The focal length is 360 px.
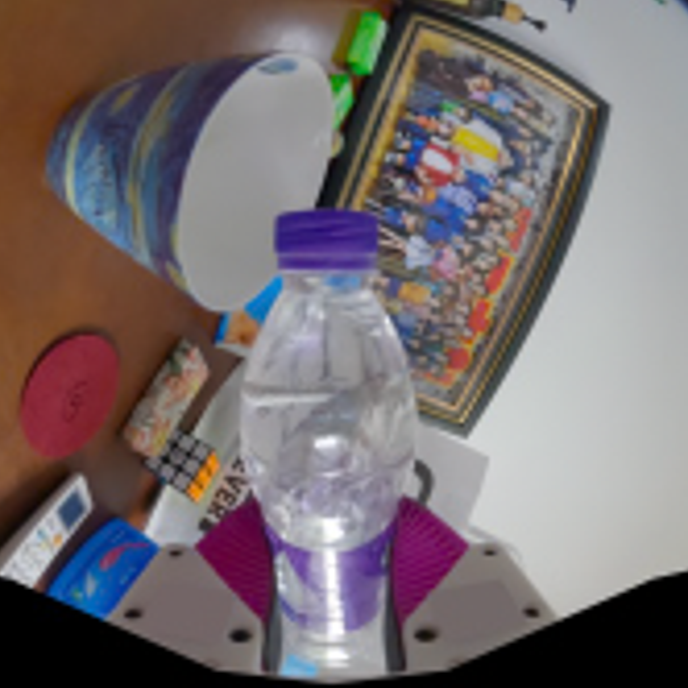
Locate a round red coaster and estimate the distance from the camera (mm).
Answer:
(80, 395), 187 mm

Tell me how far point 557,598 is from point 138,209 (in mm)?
1230

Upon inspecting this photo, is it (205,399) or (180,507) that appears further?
(205,399)

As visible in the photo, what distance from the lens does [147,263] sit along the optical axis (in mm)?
94

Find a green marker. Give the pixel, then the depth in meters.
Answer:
[362, 47], 0.298 meters

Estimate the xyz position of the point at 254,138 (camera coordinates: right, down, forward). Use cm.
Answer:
(-2.5, -5.8, 8.8)

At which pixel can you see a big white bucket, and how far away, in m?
(201, 167), 0.073 m

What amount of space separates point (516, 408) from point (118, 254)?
607 millimetres

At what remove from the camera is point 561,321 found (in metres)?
0.507

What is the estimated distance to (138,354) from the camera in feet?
0.800

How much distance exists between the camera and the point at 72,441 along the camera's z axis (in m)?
0.190

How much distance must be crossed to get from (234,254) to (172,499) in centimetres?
34.3

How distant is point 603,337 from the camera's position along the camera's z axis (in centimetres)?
49.4

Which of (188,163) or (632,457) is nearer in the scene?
(188,163)

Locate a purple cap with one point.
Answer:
(329,238)

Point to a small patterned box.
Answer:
(172, 408)

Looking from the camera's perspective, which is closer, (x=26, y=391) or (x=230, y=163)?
(x=230, y=163)

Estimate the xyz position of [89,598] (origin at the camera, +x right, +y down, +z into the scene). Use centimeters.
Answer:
(-21.2, 21.2, 18.0)

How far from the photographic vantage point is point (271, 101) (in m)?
0.086

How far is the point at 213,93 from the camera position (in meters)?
0.068

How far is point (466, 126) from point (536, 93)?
0.137m

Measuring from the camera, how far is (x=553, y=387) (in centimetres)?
54.4
